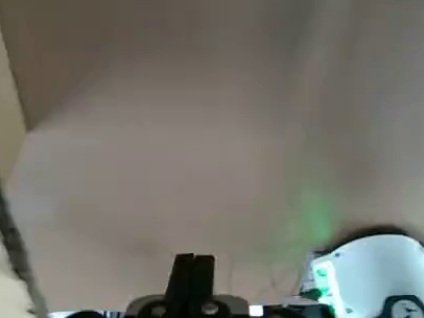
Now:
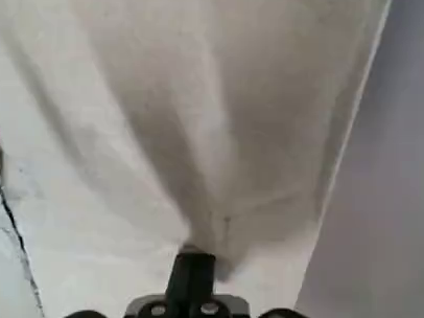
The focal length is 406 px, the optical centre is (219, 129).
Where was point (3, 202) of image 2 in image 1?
out of view
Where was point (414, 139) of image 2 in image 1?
[159, 113]
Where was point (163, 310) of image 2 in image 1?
on the gripper
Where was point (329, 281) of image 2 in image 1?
[120, 229]
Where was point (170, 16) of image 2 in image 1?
out of view
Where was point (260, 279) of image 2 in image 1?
out of view
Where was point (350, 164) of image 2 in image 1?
[109, 130]
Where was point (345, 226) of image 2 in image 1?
[120, 182]
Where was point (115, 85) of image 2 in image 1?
out of view
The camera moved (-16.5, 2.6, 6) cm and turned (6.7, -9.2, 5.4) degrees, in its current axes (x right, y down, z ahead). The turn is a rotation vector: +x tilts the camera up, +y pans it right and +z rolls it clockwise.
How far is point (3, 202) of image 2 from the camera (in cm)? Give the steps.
In image 1: out of view, so can't triangulate
Estimated depth ~ 26.4 cm
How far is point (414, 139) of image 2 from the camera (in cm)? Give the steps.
In image 1: (159, 113)
Lens distortion: small
With the camera's turn undone = (159, 113) rotated by (-6.7, 9.2, -5.4) degrees = (226, 163)
Shift in x = 226 - 414 = -188 px
Pixels from centre = 226 - 219 = 7 px
Depth = (focal length * move right - pixels from centre * move ahead) / shift = (406 * (-16.5) - 7 * 6) / (-188) = (-6699 - 42) / (-188) = -6741 / (-188) = 35.9 cm
